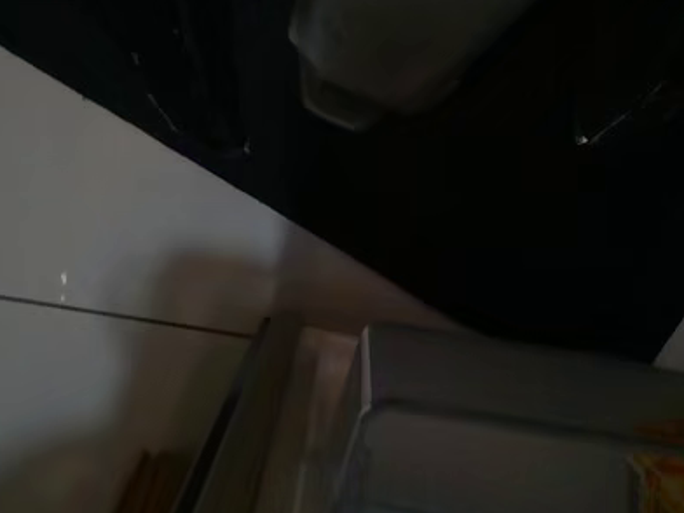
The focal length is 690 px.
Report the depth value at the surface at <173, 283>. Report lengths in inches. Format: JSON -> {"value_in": 24}
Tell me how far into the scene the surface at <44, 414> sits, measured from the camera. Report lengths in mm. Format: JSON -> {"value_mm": 643}
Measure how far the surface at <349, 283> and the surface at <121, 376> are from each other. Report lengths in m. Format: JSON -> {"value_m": 0.23}
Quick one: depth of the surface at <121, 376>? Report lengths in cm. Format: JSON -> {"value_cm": 64}
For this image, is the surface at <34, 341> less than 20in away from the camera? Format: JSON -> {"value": false}
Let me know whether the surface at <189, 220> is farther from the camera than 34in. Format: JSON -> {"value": false}
